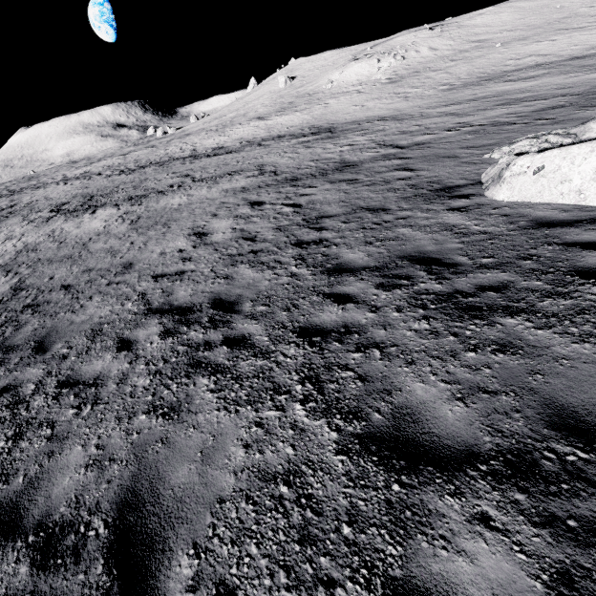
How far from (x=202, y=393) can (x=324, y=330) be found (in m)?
1.92

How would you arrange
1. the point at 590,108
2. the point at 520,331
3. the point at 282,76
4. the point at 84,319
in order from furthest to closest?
1. the point at 282,76
2. the point at 590,108
3. the point at 84,319
4. the point at 520,331

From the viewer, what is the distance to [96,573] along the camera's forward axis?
2.48 m

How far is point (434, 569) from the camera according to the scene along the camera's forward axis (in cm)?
204

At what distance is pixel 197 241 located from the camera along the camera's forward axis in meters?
10.7

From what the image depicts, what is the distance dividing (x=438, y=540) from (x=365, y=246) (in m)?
5.83

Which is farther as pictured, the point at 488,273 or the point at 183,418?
the point at 488,273

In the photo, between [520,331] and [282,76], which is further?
[282,76]

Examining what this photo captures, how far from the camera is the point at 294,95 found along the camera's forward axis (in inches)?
2140

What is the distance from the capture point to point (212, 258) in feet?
29.2

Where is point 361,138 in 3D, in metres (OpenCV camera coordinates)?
(4.29, -10.79, 20.65)

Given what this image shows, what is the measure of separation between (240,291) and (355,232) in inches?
139

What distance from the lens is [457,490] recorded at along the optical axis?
2.40 m

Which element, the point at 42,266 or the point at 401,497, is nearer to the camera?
the point at 401,497

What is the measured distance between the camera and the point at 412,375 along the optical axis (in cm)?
350

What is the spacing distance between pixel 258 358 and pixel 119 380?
7.47ft

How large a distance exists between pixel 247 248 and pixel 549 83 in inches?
1114

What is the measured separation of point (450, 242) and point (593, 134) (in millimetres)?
8748

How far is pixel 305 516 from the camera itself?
2.49 meters

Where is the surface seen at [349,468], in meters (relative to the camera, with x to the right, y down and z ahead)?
(0.45, 1.52, 2.74)

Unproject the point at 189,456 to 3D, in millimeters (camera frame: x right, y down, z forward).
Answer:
(-1155, 1679, 3253)

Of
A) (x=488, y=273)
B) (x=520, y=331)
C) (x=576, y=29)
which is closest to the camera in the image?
(x=520, y=331)

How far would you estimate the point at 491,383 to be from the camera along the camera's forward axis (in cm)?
317
